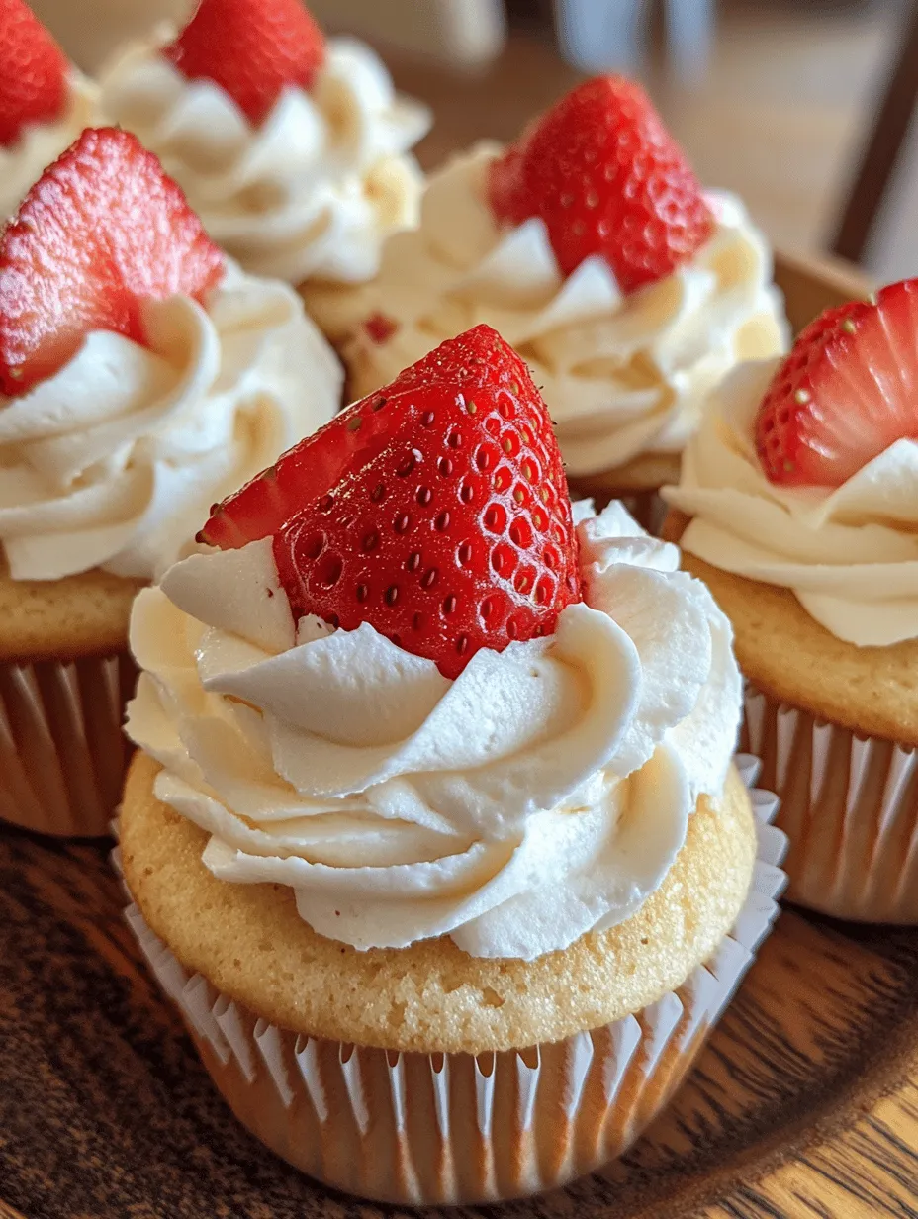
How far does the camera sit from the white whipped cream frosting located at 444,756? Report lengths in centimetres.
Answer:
The depth is 19.8 centimetres.
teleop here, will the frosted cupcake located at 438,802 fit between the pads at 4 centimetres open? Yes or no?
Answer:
no
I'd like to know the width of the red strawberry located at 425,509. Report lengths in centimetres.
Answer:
That'd be about 3.7 centimetres.
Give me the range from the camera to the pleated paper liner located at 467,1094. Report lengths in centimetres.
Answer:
I'd say 21.1 centimetres.
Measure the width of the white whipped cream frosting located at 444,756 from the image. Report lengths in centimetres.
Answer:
6.2 centimetres wide.
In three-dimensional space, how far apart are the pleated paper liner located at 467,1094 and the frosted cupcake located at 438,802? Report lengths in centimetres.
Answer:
It comes to 3.5 centimetres.
